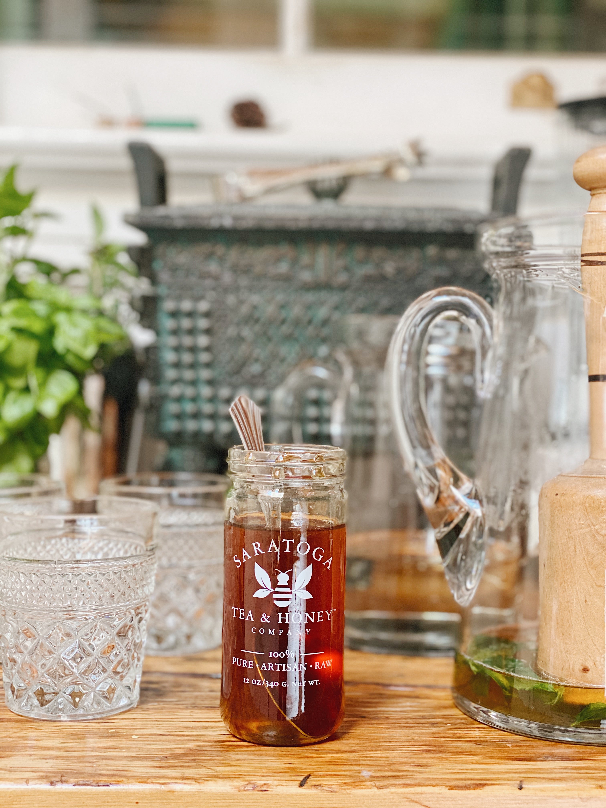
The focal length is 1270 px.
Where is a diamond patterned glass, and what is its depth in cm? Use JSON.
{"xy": [183, 558], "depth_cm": 69.9}
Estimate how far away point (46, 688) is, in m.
0.577
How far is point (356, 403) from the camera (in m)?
0.757
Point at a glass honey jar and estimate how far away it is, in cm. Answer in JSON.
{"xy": [284, 595], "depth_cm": 54.4}
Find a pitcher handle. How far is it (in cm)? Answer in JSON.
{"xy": [422, 444], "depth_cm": 60.8}
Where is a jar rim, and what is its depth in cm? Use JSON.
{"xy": [288, 462], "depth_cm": 55.0}
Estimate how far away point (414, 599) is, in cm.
71.2
